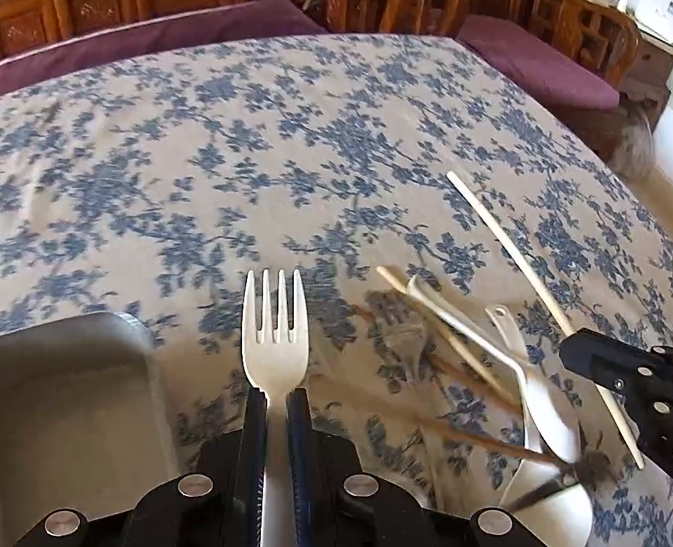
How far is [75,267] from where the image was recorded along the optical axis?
0.868 ft

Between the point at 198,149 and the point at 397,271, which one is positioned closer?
the point at 397,271

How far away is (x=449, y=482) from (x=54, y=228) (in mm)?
330

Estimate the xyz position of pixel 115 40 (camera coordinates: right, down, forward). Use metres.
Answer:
(-0.506, -0.573, 0.821)

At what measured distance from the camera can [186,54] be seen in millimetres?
502

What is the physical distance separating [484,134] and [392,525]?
450 mm

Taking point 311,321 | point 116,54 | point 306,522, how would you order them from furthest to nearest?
1. point 116,54
2. point 311,321
3. point 306,522

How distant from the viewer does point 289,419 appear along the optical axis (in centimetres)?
10.6

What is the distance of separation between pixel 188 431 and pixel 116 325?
0.069 meters

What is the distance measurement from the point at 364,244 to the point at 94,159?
26.0 centimetres

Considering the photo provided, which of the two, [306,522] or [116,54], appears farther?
[116,54]

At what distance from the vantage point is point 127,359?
21.1cm

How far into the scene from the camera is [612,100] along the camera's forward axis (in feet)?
3.076

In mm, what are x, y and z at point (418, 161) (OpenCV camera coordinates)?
(77, -103, 386)

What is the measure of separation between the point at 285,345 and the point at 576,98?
1076 mm

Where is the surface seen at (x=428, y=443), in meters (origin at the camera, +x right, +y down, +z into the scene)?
(0.053, 0.093, 0.221)

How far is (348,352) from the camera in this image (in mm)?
252

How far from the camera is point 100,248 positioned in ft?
0.908

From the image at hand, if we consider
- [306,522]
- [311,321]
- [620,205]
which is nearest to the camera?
[306,522]

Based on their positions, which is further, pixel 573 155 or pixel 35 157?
pixel 573 155

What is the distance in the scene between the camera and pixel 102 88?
43.5 centimetres

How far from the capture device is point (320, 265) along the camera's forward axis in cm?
29.1

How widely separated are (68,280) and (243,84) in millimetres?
306
